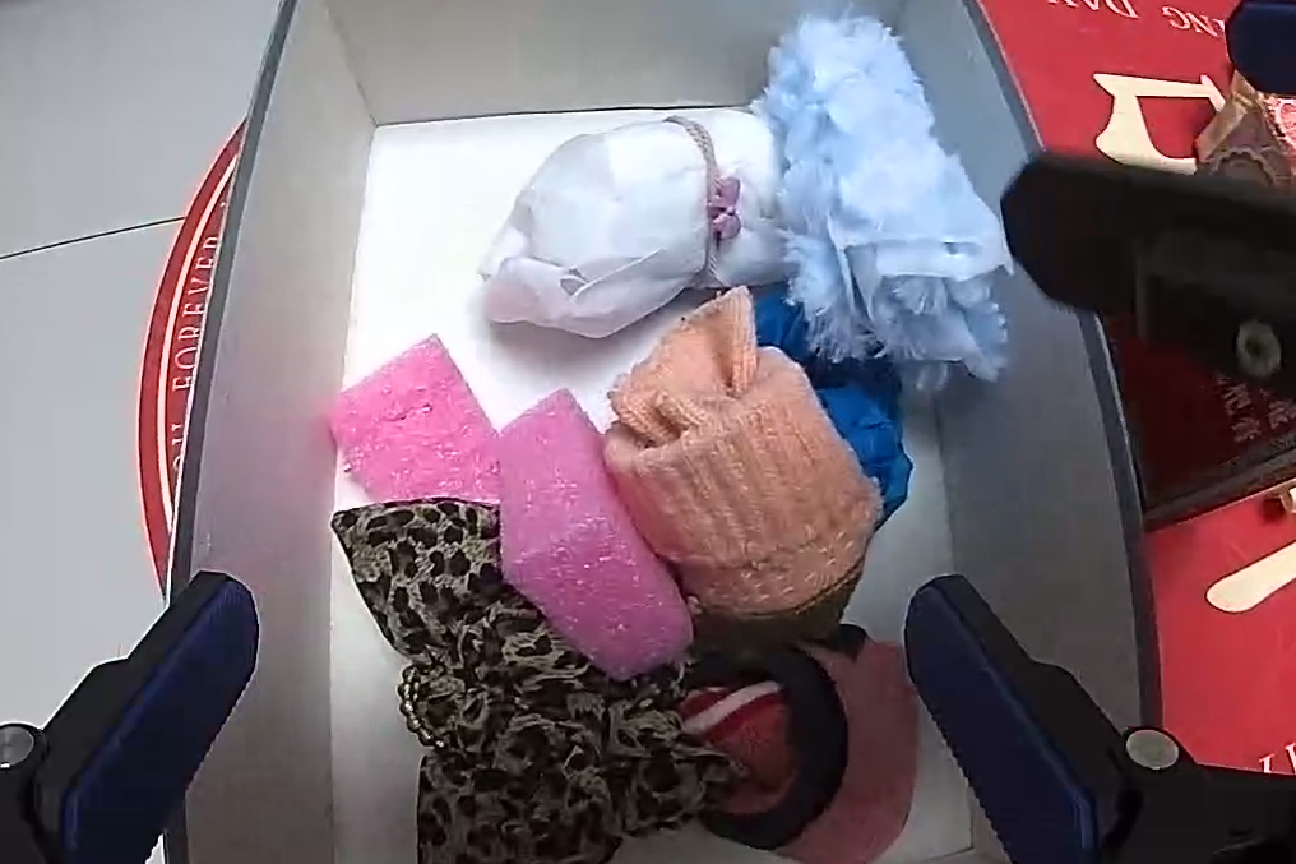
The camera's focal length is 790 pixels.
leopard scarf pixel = 522,719
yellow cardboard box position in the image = no yellow cardboard box in this image
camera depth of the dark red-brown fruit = not in view
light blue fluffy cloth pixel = 880,211
